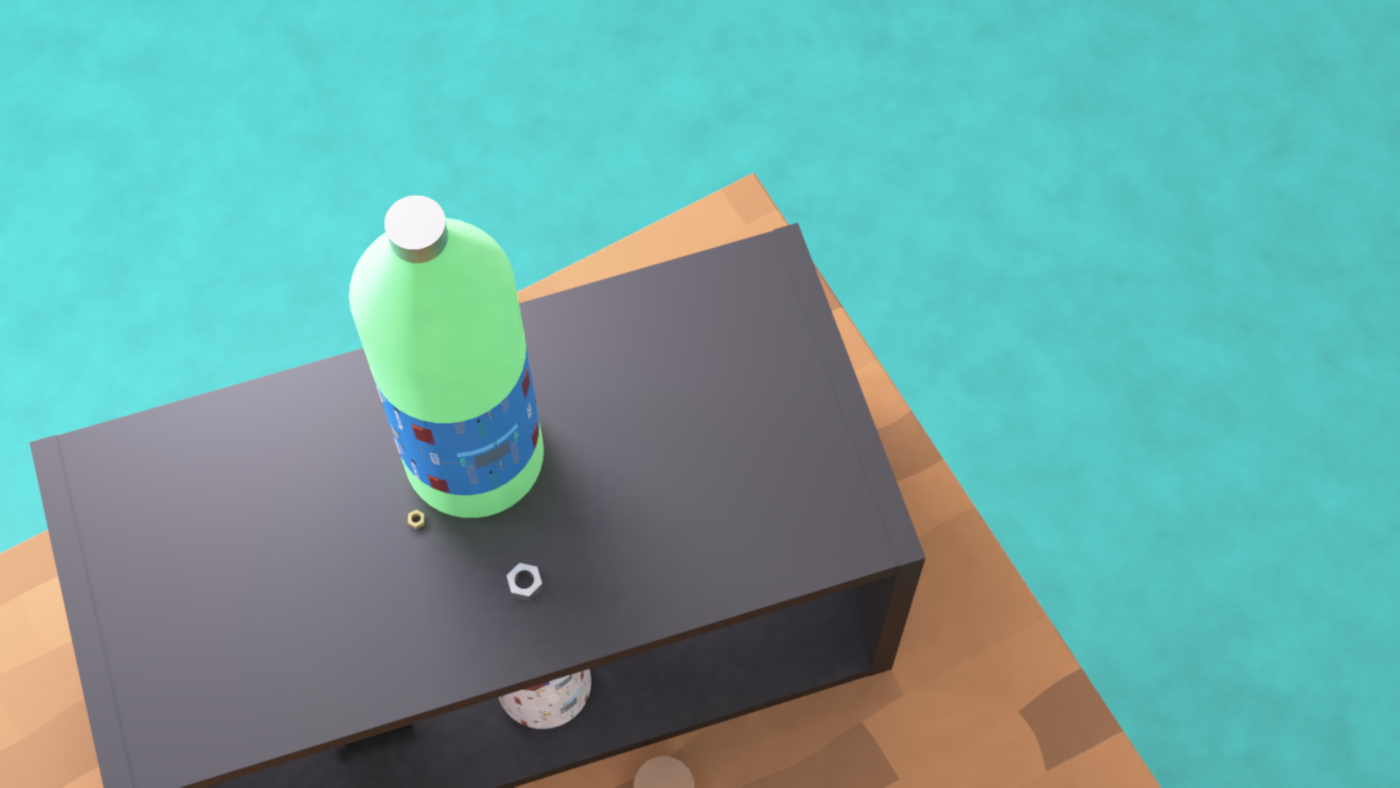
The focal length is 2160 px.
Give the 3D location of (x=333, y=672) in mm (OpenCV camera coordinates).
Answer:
(-221, 168, 1306)

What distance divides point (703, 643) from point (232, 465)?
38.0cm

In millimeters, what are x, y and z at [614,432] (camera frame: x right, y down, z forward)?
(-54, 24, 1368)

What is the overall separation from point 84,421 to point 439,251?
1.42m

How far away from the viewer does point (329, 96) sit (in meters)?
2.55

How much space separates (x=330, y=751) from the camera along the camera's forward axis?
4.999 ft

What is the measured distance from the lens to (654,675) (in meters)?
1.55

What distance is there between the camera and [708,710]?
5.039 ft

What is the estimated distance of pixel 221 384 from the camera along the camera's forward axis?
7.900 ft

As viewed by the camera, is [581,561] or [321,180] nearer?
[581,561]

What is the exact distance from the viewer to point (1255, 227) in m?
2.49

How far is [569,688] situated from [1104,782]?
390 mm

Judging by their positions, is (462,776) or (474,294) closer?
(474,294)

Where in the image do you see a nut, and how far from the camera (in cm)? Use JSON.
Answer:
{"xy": [522, 572], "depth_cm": 132.5}

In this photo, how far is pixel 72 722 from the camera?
154.9 cm

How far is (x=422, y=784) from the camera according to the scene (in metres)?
1.51

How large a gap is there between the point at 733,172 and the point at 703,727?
1.09 m
